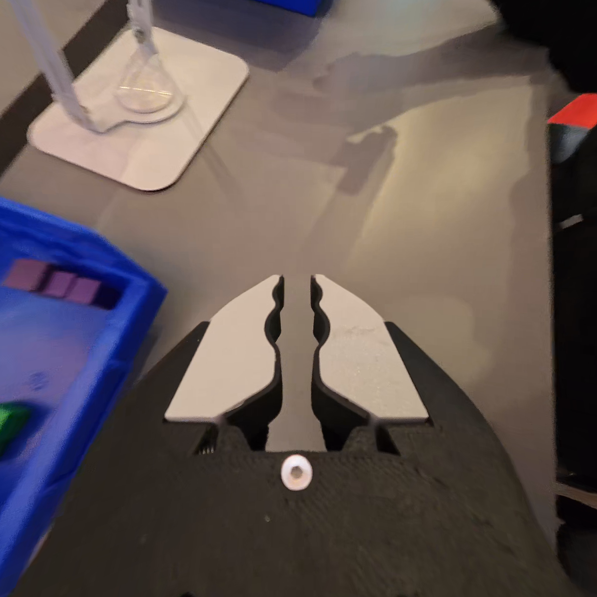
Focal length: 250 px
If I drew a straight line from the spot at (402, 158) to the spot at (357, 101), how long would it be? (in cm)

10cm.

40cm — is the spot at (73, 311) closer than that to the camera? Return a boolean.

True

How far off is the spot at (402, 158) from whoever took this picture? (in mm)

298mm.

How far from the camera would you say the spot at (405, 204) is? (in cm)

28cm.

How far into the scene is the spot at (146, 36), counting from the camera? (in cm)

29cm.

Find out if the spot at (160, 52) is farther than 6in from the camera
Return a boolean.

True

